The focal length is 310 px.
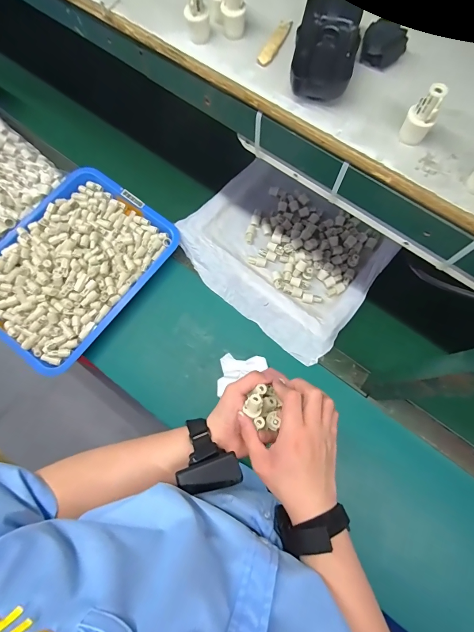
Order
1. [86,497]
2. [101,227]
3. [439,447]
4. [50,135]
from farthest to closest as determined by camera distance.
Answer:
[50,135], [101,227], [439,447], [86,497]

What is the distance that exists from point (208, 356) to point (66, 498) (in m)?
0.403

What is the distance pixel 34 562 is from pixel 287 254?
2.198 feet

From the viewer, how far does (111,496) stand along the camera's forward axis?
13.22 inches

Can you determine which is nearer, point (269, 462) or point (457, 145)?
point (457, 145)

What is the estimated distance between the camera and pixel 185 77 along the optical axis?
0.334 metres

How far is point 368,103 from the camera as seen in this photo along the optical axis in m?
0.290

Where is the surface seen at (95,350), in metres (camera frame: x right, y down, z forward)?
(-0.306, 0.074, 0.678)

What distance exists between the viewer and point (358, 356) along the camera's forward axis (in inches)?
28.16

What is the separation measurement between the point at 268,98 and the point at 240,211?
0.498m

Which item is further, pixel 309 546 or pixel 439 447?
pixel 439 447

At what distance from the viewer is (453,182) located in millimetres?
265

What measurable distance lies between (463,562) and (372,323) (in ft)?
1.518

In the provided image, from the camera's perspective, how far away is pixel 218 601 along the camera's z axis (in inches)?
8.86

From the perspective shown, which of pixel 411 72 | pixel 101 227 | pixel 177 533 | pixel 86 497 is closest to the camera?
pixel 177 533

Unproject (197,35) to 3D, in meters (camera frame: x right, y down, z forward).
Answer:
(-0.039, -0.277, 0.310)

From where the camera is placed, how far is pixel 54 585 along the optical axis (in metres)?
0.194

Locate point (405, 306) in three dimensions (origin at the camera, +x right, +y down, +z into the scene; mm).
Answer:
(355, -19, 661)

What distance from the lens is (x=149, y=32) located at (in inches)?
12.61

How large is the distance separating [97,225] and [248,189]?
0.382 m

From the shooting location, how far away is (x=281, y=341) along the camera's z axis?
704 millimetres

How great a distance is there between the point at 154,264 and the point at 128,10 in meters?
0.444

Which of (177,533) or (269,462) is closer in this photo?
(177,533)
